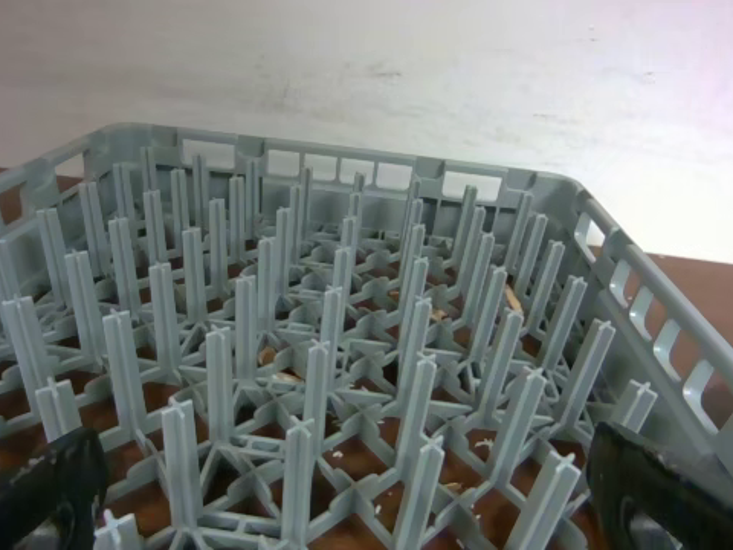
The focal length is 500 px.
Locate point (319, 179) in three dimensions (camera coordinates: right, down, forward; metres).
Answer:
(-0.052, -0.105, 0.548)

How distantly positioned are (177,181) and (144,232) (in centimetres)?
6.5

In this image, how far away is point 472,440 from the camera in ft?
1.02

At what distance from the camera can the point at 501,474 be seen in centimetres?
27.4

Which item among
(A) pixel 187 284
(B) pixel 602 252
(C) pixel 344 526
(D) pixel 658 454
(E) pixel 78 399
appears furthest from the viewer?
(B) pixel 602 252

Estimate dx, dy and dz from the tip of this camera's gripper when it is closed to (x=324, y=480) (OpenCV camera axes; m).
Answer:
(-0.019, 0.079, 0.176)

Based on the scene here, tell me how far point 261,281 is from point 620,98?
0.44m

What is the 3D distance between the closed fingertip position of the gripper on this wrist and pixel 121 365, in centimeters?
20.4

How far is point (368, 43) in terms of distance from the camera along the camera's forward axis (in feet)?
1.76

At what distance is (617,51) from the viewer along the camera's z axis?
520 mm

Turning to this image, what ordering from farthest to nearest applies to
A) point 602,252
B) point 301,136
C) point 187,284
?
point 301,136 → point 602,252 → point 187,284

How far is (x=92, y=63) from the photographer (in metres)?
0.57

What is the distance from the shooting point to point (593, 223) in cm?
46.6

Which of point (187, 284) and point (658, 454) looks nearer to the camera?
point (658, 454)

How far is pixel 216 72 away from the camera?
1.857 ft

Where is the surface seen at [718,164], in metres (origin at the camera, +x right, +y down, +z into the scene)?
(0.395, -0.124, 0.565)

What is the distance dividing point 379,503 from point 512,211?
1.184 feet

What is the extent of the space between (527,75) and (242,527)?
1.672 feet

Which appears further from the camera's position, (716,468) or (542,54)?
(542,54)

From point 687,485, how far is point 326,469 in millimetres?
226

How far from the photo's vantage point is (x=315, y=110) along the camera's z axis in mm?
577

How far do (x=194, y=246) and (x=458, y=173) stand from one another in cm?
30.0

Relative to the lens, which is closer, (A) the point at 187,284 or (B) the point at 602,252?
(A) the point at 187,284

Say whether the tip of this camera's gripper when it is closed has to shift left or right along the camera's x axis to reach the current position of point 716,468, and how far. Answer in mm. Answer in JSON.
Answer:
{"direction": "right", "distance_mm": 184}

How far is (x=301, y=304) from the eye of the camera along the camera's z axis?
16.13 inches

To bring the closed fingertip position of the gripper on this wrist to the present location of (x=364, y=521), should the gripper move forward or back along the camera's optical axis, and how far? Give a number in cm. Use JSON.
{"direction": "forward", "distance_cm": 16.0}

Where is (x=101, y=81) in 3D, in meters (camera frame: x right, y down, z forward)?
(-0.319, -0.232, 0.583)
